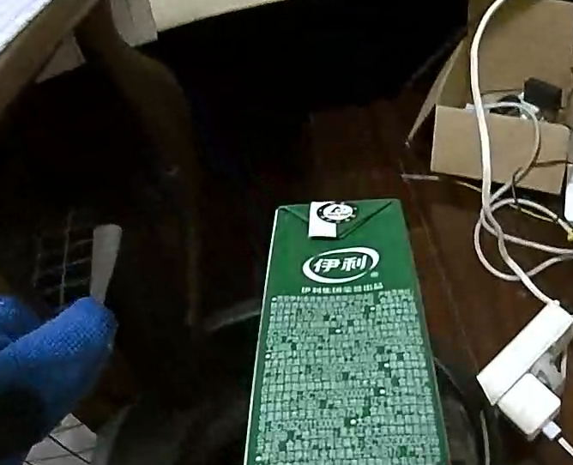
Query: Tell me the distance between the camera and the green carton located at (348, 399). Report lengths in metres. Format: JSON
Result: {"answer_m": 0.097}
Query: Is the point at (550, 207) or is the point at (196, 354) the farther one from the camera? Format: JSON
Result: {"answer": "point at (550, 207)"}
Query: Is the point at (306, 279) at less than 0.05 metres from the camera? Format: JSON
Result: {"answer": false}
Query: Along the viewing direction, how far away is the point at (503, 407) in metres? Format: JSON
Result: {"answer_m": 0.452}
Query: Does the point at (125, 81) fall at a range of less than 0.47 metres from the camera? Format: JSON
Result: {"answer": false}
Query: Estimate the distance between the camera and the point at (451, 89). Report lengths in metres. Format: JSON
Result: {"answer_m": 0.839}
Query: Camera-to-point at (82, 388) range in metres? Format: JSON
Result: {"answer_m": 0.148}
